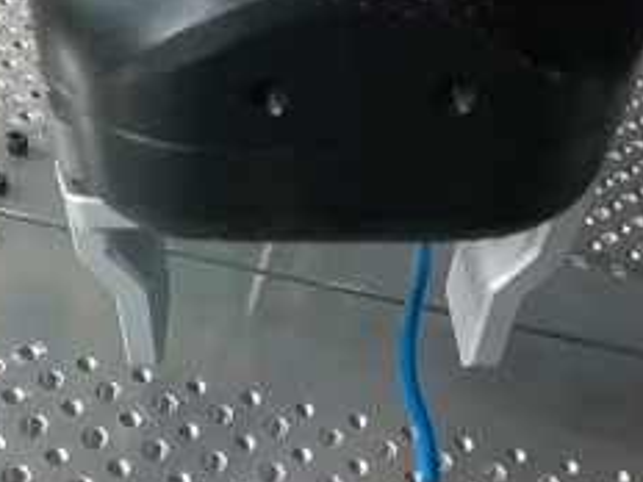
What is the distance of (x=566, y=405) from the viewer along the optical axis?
1.110 feet

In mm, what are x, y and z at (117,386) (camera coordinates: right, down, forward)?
(-71, 51, 286)

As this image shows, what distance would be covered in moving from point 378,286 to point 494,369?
59mm

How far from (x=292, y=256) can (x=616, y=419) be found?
145mm

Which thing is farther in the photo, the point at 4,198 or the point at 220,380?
the point at 4,198

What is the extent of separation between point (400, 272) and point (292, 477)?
125 millimetres

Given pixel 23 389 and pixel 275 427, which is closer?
pixel 23 389

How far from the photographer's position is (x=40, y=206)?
0.345 metres

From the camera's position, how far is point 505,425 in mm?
322

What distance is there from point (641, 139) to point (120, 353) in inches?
14.13

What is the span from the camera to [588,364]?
1.181 ft

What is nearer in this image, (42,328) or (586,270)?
(42,328)

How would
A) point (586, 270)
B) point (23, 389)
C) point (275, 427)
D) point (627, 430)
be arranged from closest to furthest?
point (23, 389), point (275, 427), point (627, 430), point (586, 270)

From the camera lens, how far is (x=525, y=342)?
1.185 feet

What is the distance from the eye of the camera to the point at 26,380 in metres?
0.276

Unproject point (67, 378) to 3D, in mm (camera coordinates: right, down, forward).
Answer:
(-88, 47, 283)

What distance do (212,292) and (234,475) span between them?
8.6 centimetres

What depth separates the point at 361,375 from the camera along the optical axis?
0.322 metres

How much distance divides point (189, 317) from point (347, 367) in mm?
64

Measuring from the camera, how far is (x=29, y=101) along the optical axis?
399 mm

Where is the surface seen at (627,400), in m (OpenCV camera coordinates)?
(0.123, 0.065, 0.349)

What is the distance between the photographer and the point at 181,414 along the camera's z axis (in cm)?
28.5

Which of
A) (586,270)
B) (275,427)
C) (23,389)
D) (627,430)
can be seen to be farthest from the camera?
(586,270)
